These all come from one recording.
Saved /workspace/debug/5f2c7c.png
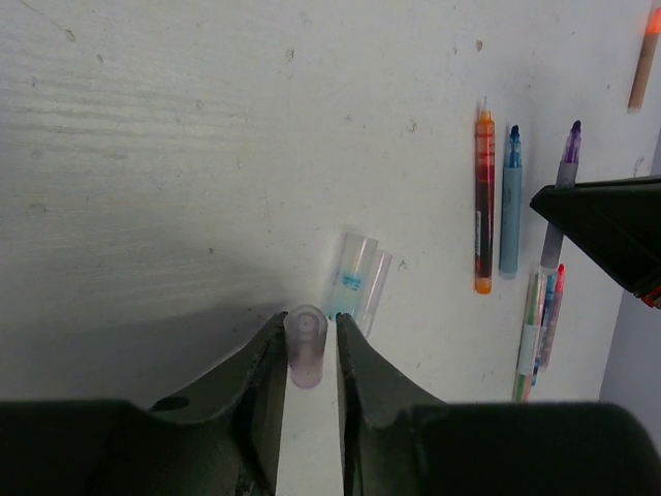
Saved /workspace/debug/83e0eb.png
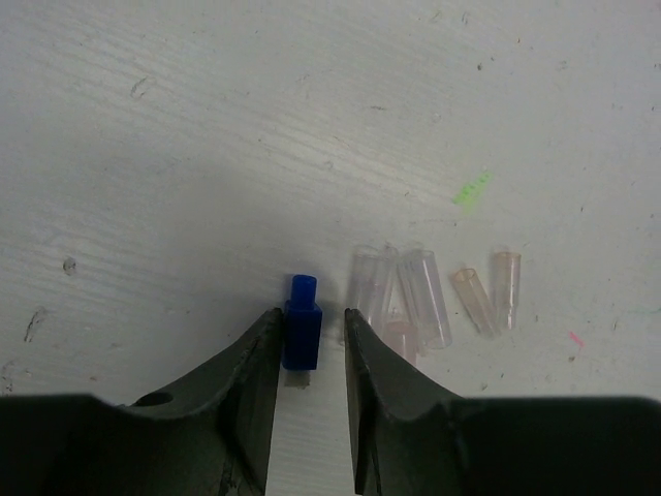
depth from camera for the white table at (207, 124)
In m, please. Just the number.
0.134

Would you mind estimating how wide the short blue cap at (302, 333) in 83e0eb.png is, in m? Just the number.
0.013

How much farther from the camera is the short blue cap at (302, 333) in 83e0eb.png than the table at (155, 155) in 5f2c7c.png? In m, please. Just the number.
0.027

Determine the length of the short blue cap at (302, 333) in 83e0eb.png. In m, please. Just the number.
0.035

